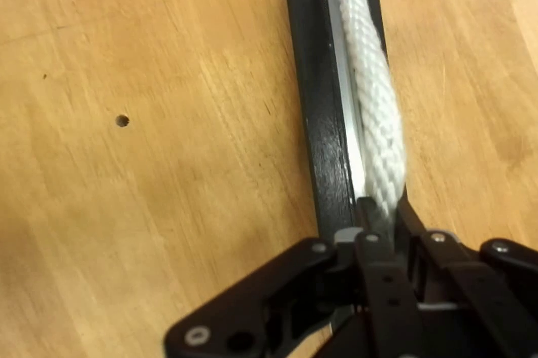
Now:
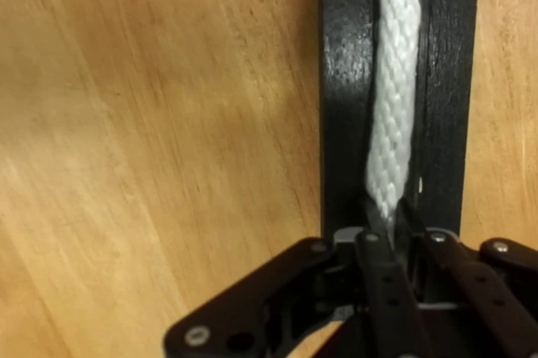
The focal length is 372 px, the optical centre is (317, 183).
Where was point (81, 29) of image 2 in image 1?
[148, 190]
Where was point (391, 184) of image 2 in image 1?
moved
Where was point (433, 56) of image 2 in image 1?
hidden
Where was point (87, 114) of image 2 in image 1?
[151, 247]
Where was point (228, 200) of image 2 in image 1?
hidden
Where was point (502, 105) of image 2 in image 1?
[433, 201]
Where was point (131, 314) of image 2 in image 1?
out of view
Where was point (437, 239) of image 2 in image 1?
on the gripper
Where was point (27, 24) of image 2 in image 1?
[111, 192]
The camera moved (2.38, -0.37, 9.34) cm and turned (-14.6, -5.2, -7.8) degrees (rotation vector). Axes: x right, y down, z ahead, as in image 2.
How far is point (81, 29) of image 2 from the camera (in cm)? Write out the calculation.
Match in image 1: (148, 190)
Lens distortion: small
Without the rotation = (148, 190) rotated by (14.6, 5.2, 7.8) degrees = (189, 74)
Parallax in x = 189 - 81 = 108 px
Pixels from centre = 189 - 317 = -128 px
Depth = (focal length * move right - pixels from centre * move ahead) / parallax = (372 * 2.38 - (-128) * 9.34) / 108 = (885.36 - (-1195.52)) / 108 = 2080.88 / 108 = 19.3 cm
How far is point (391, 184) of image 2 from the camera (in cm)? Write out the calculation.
Match in image 1: it moved, so can't triangulate
Estimated depth ≈ 15.7 cm
